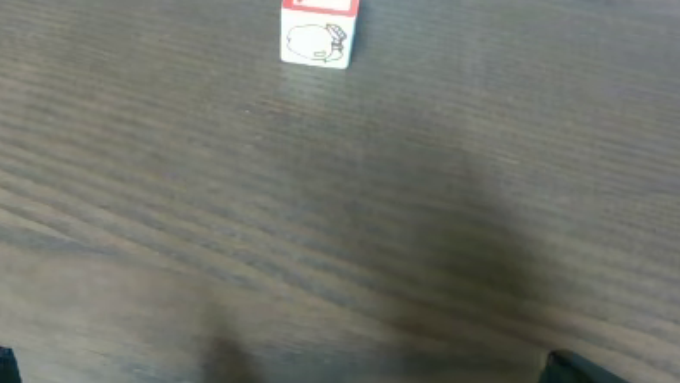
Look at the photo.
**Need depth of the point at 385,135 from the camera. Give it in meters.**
0.231

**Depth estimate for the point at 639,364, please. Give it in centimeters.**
19.5

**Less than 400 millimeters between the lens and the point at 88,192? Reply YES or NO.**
YES

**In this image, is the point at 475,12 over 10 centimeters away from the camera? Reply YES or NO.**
YES

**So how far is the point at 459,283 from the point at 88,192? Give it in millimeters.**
141

